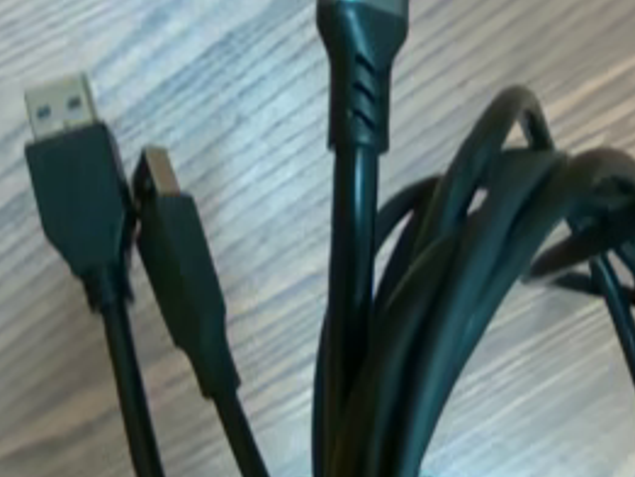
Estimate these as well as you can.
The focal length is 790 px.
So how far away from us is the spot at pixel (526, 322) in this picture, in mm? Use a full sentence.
Measured from the camera, the spot at pixel (526, 322) is 357 mm away.
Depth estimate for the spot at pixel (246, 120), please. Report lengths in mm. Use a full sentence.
The camera depth at the spot at pixel (246, 120) is 337 mm.
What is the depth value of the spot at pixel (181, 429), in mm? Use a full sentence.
Along the camera's viewing axis, the spot at pixel (181, 429) is 335 mm out.
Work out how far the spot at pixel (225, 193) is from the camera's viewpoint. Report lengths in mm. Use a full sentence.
The spot at pixel (225, 193) has a depth from the camera of 336 mm.
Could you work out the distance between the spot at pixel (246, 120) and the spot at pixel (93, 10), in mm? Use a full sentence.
Measured in 3D, the distance from the spot at pixel (246, 120) to the spot at pixel (93, 10) is 75 mm.
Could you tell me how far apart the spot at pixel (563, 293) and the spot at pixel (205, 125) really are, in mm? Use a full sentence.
In the real scene, the spot at pixel (563, 293) and the spot at pixel (205, 125) are separated by 178 mm, point to point.
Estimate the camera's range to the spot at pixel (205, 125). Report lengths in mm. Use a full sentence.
The spot at pixel (205, 125) has a depth from the camera of 335 mm.
